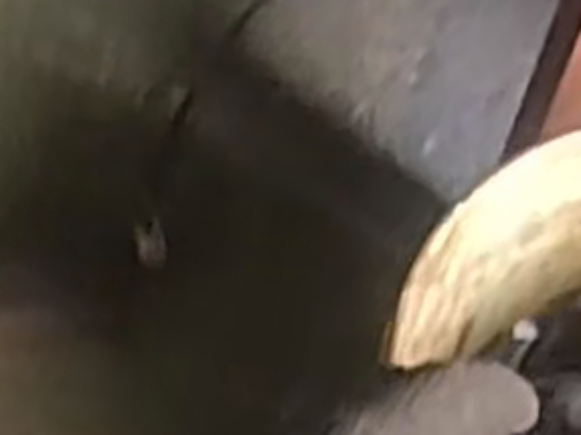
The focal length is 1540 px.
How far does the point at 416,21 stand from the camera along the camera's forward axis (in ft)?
3.88

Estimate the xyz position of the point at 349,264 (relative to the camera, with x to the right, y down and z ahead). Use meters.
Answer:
(0.040, 0.032, 1.074)

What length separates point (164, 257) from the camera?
3.477 ft

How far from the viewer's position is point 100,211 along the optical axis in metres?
1.11

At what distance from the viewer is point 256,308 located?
1.07 m

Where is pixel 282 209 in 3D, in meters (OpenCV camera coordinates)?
(-0.006, -0.006, 1.105)

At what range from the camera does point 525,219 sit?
2.707ft

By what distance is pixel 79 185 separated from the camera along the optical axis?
111.9 centimetres

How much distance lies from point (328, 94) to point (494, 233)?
37.4 cm

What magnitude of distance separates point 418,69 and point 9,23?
1.049 feet

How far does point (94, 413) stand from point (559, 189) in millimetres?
379

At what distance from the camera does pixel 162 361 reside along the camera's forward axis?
3.468 ft

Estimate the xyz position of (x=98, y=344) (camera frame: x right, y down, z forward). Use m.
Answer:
(-0.134, 0.089, 1.066)

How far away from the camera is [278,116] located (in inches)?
45.37

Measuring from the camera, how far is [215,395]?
40.99 inches

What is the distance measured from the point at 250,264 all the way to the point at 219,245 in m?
0.03
